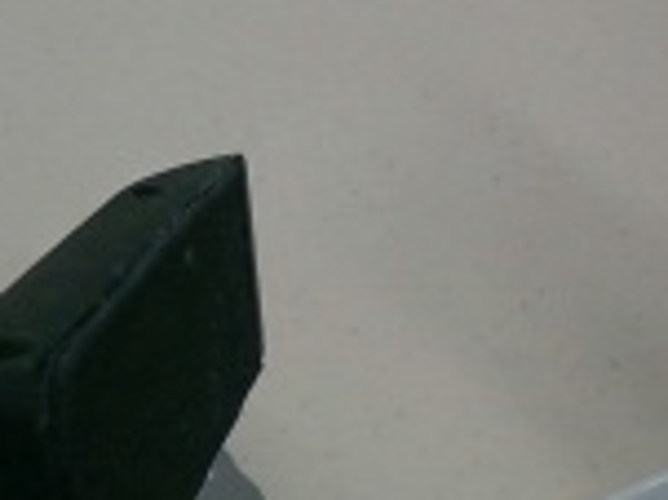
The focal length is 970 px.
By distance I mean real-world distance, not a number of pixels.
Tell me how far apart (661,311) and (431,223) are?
0.043m

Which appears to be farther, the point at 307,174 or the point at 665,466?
the point at 307,174

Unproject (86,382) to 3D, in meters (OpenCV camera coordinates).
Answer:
(-0.016, 0.009, 0.072)

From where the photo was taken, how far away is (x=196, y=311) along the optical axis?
0.088m

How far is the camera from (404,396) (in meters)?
0.162

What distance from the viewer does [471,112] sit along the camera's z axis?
178 millimetres

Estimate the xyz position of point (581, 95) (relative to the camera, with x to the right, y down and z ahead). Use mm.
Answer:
(46, -29, 174)

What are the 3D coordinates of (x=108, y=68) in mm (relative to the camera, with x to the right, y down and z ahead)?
(-43, -36, 200)

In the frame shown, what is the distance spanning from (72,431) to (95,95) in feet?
0.449

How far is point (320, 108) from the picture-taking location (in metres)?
0.186

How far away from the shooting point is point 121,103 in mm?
196

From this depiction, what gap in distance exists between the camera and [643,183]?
16.5 cm

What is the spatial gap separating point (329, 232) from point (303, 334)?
0.061 ft

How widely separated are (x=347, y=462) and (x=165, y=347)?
83 mm

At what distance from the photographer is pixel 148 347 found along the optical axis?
0.080 m

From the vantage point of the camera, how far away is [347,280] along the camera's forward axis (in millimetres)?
172

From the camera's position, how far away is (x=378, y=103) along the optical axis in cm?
18.4

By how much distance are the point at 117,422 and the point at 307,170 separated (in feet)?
0.359

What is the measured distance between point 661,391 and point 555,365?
18mm

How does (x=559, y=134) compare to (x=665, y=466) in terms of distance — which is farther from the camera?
(x=559, y=134)
